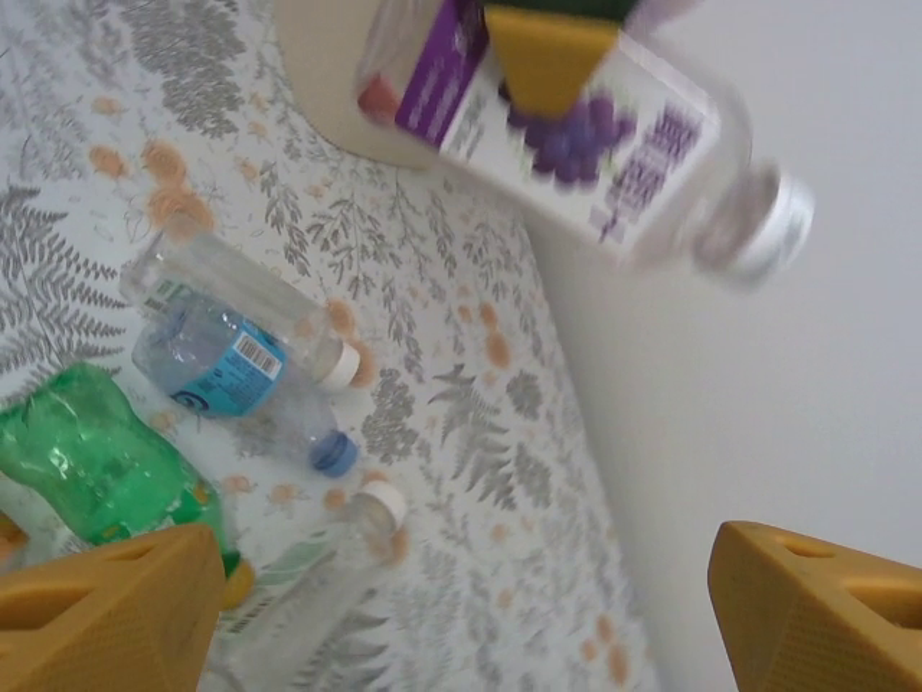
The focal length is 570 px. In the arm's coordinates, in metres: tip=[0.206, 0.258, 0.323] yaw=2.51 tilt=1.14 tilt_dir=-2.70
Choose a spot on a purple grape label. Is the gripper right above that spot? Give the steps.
Purple grape label: at (455, 43)
Spot straight below the gripper: (23, 605)
Offset right in the image ≈ 0.007 m
Offset up in the image ≈ 0.145 m
Image right, in the arm's axes = (cos(yaw), sin(yaw)) = (cos(2.51), sin(2.51)) = (-0.807, 0.590)
Image up, in the arm's axes = (-sin(yaw), cos(yaw)) = (-0.590, -0.807)
Move = offset right × image right + offset up × image up = 0.007 × (-0.807, 0.590) + 0.145 × (-0.590, -0.807) = (-0.091, -0.113) m
Target = tip + move = (0.206, 0.258) + (-0.091, -0.113) = (0.115, 0.145) m
Length of the move = √((-0.091)² + (-0.113)²) = 0.145 m
Lined up (within 0.02 m)? 0.145 ≥ 0.02, so no
